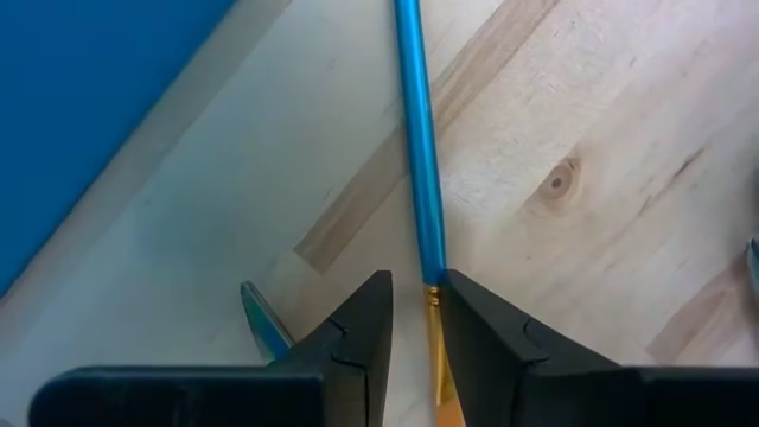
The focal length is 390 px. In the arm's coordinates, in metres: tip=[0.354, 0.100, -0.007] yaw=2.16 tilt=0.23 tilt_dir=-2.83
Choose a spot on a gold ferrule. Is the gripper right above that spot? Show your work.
Gold ferrule: at (433, 311)
Spot straight below the gripper: (416, 279)
Error right in the picture ≈ 0.005 m
Error up in the picture ≈ -0.009 m
Picture right, in the arm's axes = (cos(yaw), sin(yaw)) = (cos(2.16), sin(2.16)) = (-0.556, 0.831)
Picture up, in the arm's axes = (-sin(yaw), cos(yaw)) = (-0.831, -0.556)
Move = error right * picture right + error up * picture up = 0.005 * (-0.556, 0.831) + (-0.009) * (-0.831, -0.556) = (0.005, 0.009) m
Goal = tip + move = (0.354, 0.100) + (0.005, 0.009) = (0.359, 0.109) m
Length of the move = sqrt(0.005^2 + 0.009^2) = 0.010 m
Lined up (within 0.02 m)? 0.010 < 0.02, so yes
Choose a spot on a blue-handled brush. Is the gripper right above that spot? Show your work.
Blue-handled brush: at (414, 141)
Spot straight below the gripper: (416, 279)
Error right in the picture ≈ -0.001 m
Error up in the picture ≈ 0.039 m
Picture right, in the arm's axes = (cos(yaw), sin(yaw)) = (cos(2.16), sin(2.16)) = (-0.556, 0.831)
Picture up, in the arm's axes = (-sin(yaw), cos(yaw)) = (-0.831, -0.556)
Move = error right * picture right + error up * picture up = -0.001 * (-0.556, 0.831) + 0.039 * (-0.831, -0.556) = (-0.032, -0.023) m
Goal = tip + move = (0.354, 0.100) + (-0.032, -0.023) = (0.322, 0.077) m
Length of the move = sqrt((-0.032)^2 + (-0.023)^2) = 0.039 m
Lined up (within 0.02 m)? 0.039 >= 0.02, so no
